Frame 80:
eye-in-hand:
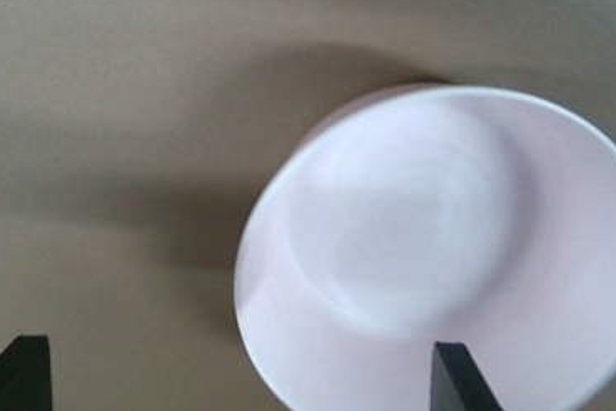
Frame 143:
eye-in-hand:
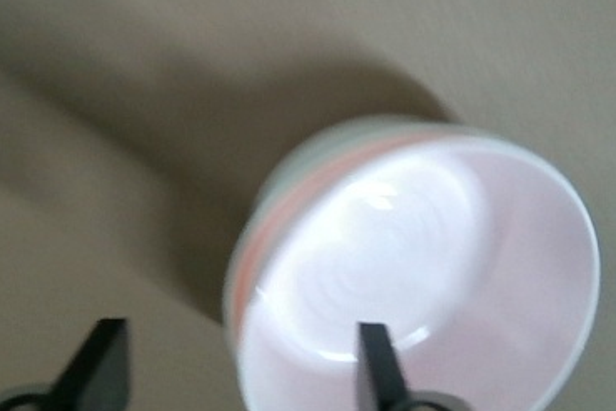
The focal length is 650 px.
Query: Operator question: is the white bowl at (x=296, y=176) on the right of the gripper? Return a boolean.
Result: true
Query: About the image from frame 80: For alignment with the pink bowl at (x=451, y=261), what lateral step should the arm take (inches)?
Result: right by 2.7
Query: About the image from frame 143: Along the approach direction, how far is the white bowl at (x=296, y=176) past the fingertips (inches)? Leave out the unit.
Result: 1.8
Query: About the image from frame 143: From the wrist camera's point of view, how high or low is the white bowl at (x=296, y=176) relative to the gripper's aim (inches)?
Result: up by 1.8
